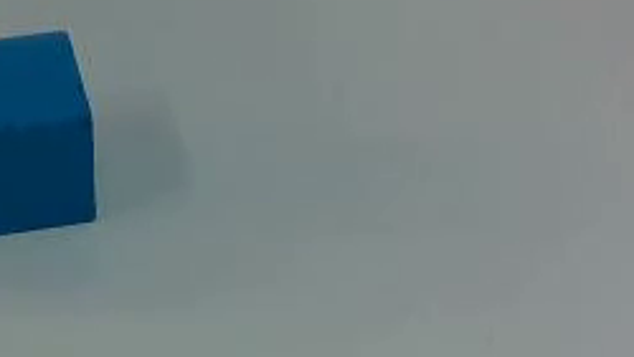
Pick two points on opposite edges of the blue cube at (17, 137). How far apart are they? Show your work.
Physical size ≈ 6.6 cm
Edges: (3, 38), (31, 228)
Size in the image = √((31 − 3)² + (228 − 38)²) = 192 px
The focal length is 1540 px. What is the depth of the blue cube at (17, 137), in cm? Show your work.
Distance = focal length × physical size ÷ size in the image = 1540 × 6.6 ÷ 192 = 52.9 cm
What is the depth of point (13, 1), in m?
0.639
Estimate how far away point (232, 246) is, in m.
0.545
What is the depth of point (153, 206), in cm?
55.8
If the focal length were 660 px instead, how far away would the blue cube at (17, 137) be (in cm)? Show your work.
Distance = focal length × physical size ÷ size in the image = 660 × 6.6 ÷ 192 = 22.7 cm
